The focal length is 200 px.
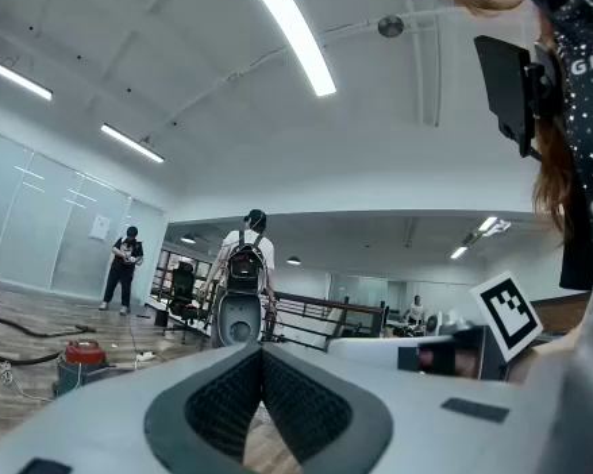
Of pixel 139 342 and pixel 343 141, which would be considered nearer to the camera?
pixel 139 342

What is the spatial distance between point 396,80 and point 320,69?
1435mm

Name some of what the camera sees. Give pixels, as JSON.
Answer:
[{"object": "vacuum cleaner", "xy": [81, 362]}]

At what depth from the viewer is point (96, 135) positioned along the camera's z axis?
2.744 m

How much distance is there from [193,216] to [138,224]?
54.25 inches

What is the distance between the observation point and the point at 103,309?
2.526 m

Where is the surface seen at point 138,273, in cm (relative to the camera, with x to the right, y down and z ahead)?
(-361.8, 85.7, 380.7)

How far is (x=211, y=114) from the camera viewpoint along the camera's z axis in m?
3.169

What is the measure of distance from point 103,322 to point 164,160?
2.956 metres

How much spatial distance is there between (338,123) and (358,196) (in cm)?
143.1

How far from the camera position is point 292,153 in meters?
3.437

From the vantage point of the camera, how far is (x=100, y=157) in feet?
9.533

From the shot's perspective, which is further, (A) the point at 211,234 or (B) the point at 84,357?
(A) the point at 211,234

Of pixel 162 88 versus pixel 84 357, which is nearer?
pixel 84 357

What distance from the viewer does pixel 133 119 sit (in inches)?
118.12

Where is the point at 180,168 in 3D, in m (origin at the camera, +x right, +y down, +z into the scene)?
(-2.942, -1.818, 4.563)

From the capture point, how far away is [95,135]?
2719 millimetres

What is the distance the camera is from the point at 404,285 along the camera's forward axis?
6631 mm
